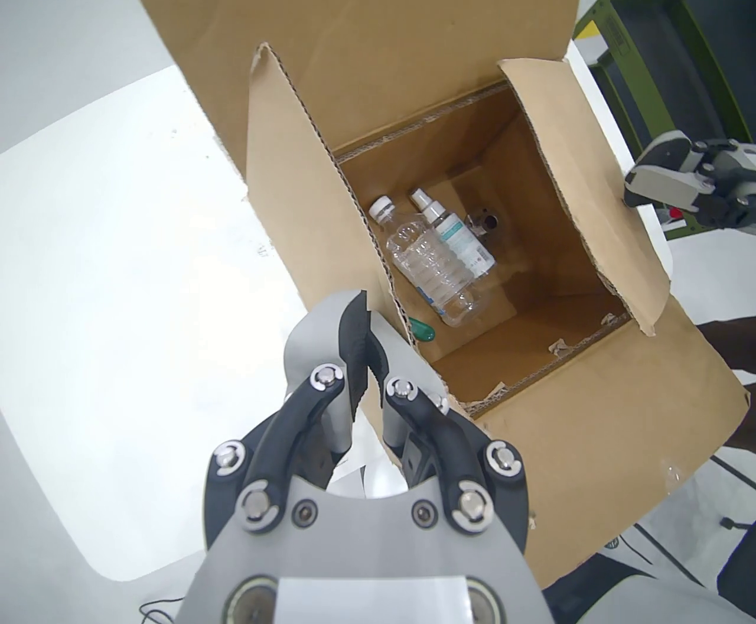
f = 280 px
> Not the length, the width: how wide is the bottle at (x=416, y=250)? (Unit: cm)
About 5.8 cm across.
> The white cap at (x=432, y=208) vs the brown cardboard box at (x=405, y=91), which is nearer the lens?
The brown cardboard box is closest.
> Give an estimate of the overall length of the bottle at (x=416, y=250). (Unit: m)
My estimate is 0.184 m.
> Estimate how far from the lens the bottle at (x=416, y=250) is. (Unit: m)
Close to 0.335 m.
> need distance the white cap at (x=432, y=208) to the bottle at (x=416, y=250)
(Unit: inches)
2.5 in
